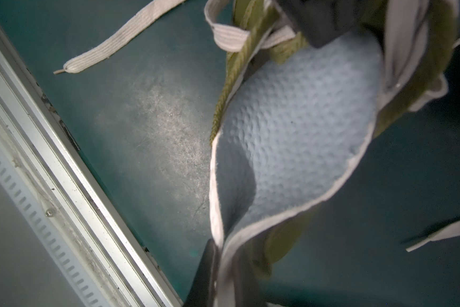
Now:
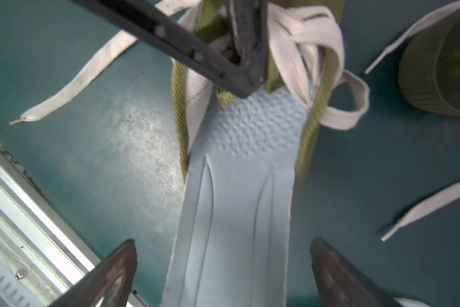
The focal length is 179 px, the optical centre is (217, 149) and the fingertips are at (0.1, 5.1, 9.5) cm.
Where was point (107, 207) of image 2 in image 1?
[130, 166]
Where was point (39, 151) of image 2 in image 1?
[76, 103]
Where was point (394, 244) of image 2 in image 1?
[419, 257]
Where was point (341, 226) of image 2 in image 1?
[363, 228]
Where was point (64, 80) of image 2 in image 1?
[105, 35]
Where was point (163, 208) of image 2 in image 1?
[183, 177]
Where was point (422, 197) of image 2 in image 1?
out of view
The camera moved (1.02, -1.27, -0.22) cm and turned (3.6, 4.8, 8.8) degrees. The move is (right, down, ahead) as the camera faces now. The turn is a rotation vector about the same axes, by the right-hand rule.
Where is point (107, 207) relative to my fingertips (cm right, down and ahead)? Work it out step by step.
Match in image 1: (130, 166)
Lens distortion: small, but non-square pixels can throw off triangulation
Depth by eye ≈ 20.3 cm
Right of the camera ≈ -12.6 cm
Down from the camera ≈ 6.1 cm
Offset = (right, down, depth) - fingertips = (-12.6, 6.1, 20.3) - (0.1, 5.1, 9.5) = (-12.7, 1.0, 10.8) cm
Would closing now pinch that exact spot? no
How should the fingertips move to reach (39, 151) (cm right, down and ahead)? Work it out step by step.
Match in image 1: (76, 103)
Lens distortion: small, but non-square pixels can throw off triangulation
Depth by eye ≈ 20.3 cm
Right of the camera = (x - centre x) * depth / focal length = (39 - 217) * 20.3 / 179 = -20.2 cm
Down from the camera = (y - centre y) * depth / focal length = (151 - 149) * 20.3 / 179 = 0.2 cm
Offset = (right, down, depth) - fingertips = (-20.2, 0.2, 20.3) - (0.1, 5.1, 9.5) = (-20.3, -4.9, 10.8) cm
Would closing now pinch that exact spot? no
